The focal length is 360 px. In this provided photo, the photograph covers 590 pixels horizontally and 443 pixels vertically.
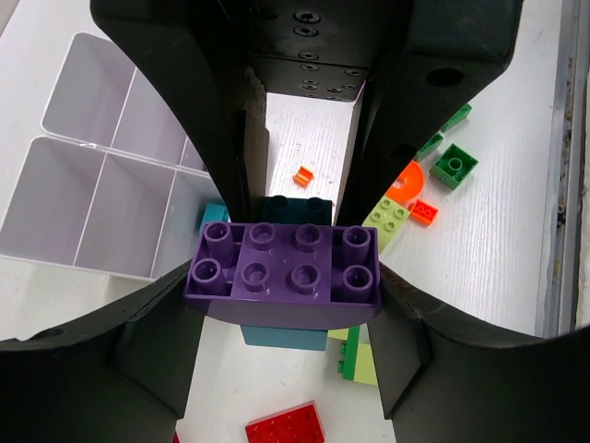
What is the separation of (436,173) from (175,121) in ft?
0.909

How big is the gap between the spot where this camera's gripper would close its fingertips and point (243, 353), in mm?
226

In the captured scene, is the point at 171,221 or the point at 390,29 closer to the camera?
the point at 390,29

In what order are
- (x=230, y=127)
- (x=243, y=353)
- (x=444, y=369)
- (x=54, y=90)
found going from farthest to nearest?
(x=243, y=353), (x=54, y=90), (x=230, y=127), (x=444, y=369)

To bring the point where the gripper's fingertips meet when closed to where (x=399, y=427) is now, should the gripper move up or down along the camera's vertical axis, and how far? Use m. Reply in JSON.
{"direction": "down", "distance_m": 0.038}

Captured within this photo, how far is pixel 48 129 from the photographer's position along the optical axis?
276mm

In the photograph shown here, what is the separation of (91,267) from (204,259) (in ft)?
0.684

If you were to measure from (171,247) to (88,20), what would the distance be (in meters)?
0.376

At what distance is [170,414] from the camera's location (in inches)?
4.14

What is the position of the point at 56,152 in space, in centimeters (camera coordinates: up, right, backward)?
(5.9, -19.3, -28.6)

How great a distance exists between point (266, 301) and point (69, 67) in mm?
293

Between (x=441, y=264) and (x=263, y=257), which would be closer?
(x=263, y=257)

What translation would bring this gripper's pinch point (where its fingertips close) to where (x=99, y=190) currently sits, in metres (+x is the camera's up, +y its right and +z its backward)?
(0.044, -0.149, -0.130)

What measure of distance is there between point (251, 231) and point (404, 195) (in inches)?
10.48

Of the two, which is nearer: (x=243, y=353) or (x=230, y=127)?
(x=230, y=127)

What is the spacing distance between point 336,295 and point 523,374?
2.88 inches

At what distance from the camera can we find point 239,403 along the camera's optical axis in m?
0.333

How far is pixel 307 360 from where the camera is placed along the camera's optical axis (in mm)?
338

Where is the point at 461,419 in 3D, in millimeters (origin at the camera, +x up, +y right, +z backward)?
(-35, 29, -64)

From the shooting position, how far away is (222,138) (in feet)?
0.351

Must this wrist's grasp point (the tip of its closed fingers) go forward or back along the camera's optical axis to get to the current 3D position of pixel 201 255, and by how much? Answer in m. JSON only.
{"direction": "back", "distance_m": 0.025}

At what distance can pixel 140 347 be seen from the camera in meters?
0.086

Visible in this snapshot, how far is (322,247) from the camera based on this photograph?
0.401ft

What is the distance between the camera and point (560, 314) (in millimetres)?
330

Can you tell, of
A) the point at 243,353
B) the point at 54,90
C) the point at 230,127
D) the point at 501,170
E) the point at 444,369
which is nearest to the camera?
the point at 444,369

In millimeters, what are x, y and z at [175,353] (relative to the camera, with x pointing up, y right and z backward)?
(-39, -37, -109)

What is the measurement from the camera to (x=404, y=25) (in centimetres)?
7.0
